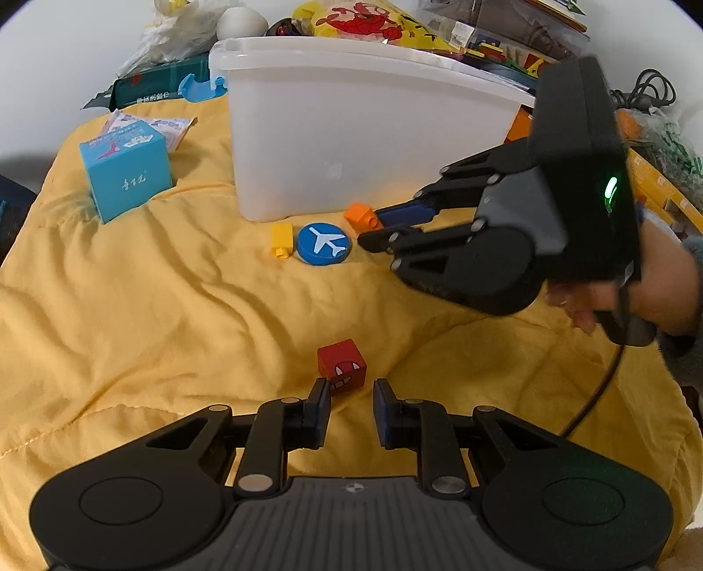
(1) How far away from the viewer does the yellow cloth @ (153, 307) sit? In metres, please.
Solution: Roughly 0.181 meters
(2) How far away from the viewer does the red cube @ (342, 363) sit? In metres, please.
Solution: Roughly 0.162 meters
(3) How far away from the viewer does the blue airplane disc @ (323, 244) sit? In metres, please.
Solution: Roughly 0.233 meters
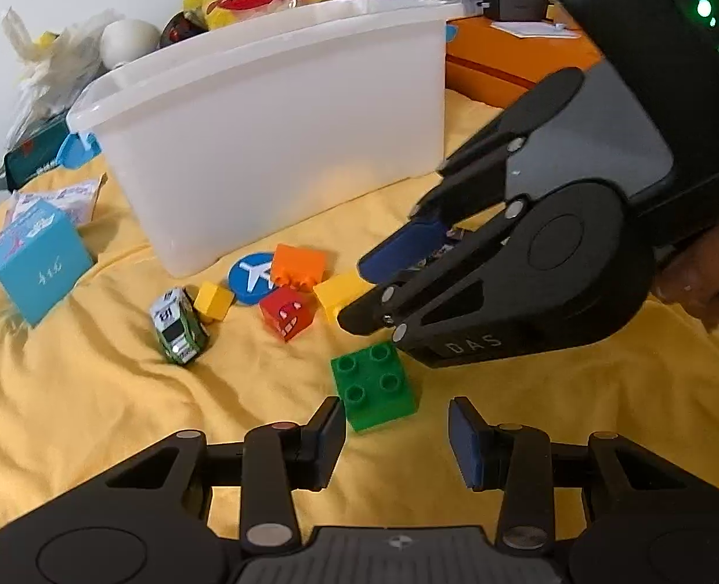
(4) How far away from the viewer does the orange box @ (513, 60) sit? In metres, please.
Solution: Roughly 0.379 meters
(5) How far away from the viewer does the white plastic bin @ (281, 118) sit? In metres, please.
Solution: Roughly 0.253 meters
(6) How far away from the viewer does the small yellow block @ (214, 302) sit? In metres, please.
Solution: Roughly 0.251 meters
